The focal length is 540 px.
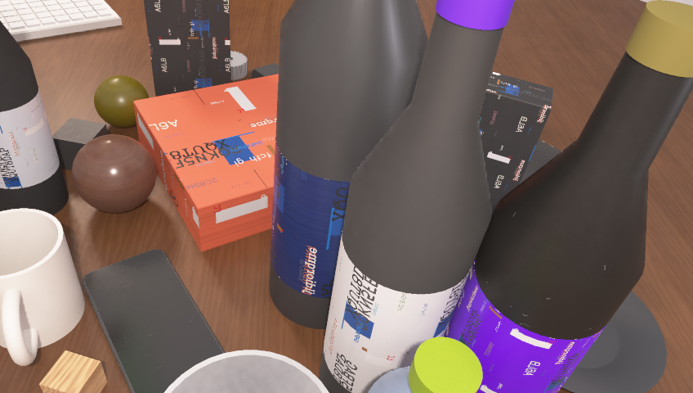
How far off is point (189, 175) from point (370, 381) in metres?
0.25

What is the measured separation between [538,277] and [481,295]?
0.04 metres

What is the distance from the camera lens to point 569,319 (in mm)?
258

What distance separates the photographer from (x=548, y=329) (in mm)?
265

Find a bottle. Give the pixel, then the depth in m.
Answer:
[577,223], 0.238 m

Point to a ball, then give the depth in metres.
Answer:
[114,173], 0.459 metres

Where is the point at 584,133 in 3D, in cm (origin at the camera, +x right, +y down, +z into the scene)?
(10.4, -2.8, 23.6)

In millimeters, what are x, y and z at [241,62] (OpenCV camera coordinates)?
(-139, -176, 710)

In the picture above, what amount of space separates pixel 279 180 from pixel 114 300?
0.575ft

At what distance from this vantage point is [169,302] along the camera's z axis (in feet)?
1.40

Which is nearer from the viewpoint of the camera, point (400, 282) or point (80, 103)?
point (400, 282)

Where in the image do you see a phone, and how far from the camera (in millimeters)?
(149, 321), 411 millimeters

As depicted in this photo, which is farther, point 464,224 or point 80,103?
point 80,103

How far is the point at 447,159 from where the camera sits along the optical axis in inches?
9.58

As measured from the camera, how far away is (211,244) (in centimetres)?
48.0

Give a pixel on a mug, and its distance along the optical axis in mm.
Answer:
[36,286], 358 mm

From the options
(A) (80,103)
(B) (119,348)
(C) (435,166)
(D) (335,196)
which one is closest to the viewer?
(C) (435,166)

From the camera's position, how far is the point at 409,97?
313mm

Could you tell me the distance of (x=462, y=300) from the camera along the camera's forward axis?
0.31 metres

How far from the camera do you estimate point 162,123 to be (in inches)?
20.85

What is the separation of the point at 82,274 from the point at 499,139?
361 millimetres
